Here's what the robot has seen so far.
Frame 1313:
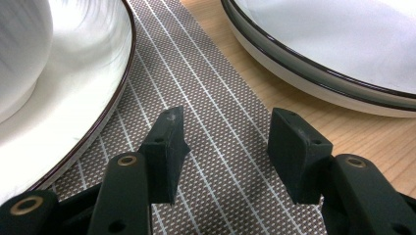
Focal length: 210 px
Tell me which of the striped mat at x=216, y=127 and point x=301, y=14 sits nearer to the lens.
The striped mat at x=216, y=127
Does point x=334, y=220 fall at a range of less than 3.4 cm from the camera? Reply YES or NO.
NO
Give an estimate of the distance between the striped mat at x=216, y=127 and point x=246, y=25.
~5.4 cm
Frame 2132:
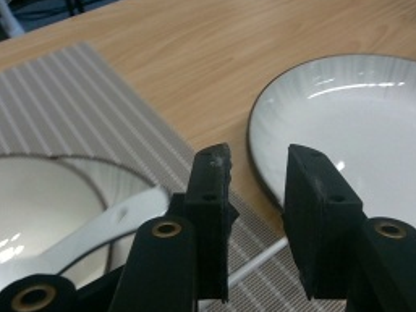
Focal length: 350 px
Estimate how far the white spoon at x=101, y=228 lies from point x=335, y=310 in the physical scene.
~13.3 cm
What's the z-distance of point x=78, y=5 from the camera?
~124.2 cm
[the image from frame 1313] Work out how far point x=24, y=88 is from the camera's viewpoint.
~8.8 cm
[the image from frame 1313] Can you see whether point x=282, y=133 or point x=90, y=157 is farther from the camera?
Point x=90, y=157
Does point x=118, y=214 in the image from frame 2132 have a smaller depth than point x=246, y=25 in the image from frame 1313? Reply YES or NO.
NO
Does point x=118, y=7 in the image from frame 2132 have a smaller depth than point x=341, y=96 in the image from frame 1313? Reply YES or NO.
NO
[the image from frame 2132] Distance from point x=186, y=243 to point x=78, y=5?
~136.5 cm
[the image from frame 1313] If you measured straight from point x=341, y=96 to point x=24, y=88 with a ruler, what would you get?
~13.3 cm
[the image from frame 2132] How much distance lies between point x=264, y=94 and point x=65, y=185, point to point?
~14.4 cm
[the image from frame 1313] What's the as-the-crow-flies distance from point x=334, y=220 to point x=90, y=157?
~10.6 cm
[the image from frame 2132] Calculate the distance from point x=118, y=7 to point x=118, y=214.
~36.7 cm
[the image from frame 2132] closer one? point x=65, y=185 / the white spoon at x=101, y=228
The white spoon at x=101, y=228
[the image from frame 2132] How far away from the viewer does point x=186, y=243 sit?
~6.8 cm
